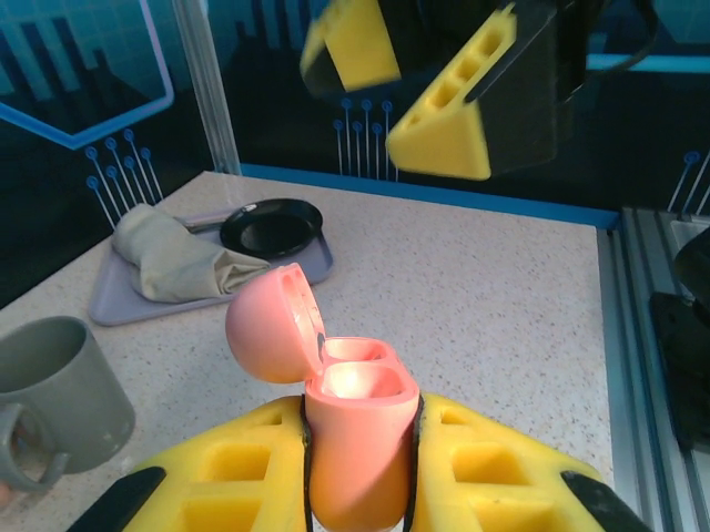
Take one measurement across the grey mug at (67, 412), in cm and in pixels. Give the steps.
Real size ≈ 13.4 cm
Edge pixels: (67, 316), (67, 473)
Apparent size = 473 − 316 = 157 px
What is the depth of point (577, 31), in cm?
15.6
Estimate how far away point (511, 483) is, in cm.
6.3
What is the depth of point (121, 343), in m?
0.489
